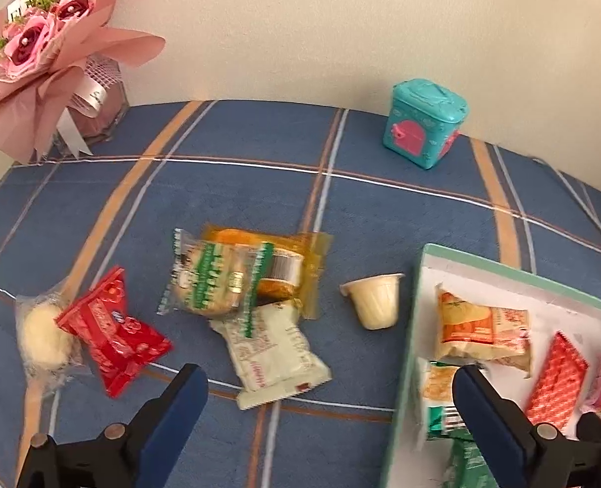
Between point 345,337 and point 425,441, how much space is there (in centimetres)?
10.1

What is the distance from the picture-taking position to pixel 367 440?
174mm

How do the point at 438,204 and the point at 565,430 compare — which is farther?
the point at 438,204

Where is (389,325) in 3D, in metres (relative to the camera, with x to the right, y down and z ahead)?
(0.065, 0.059, 0.210)

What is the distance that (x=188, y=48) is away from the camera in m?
0.36

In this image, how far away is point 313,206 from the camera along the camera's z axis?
29.0 centimetres

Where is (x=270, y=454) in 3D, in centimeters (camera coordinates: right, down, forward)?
(-2.4, 14.1, 17.0)

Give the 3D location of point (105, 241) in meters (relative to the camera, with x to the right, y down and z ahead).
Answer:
(-0.204, -0.009, 0.272)

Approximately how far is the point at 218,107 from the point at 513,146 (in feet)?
1.49

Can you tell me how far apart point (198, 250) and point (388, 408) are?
17.4 cm

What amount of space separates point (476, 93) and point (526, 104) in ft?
0.27

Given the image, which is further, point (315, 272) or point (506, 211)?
point (506, 211)

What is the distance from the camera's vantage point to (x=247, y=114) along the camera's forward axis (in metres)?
0.40

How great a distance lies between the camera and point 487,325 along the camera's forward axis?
0.18m

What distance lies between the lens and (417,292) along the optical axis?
0.21 metres

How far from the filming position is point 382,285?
0.684 ft

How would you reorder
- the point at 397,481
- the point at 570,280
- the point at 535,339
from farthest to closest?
the point at 570,280 → the point at 535,339 → the point at 397,481

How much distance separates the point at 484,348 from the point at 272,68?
0.42m

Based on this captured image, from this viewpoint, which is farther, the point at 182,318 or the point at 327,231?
the point at 327,231

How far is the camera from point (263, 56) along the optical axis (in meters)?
0.37

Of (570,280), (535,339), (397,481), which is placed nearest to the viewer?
(397,481)

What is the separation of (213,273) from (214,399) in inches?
3.58

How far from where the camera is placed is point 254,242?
0.22 m
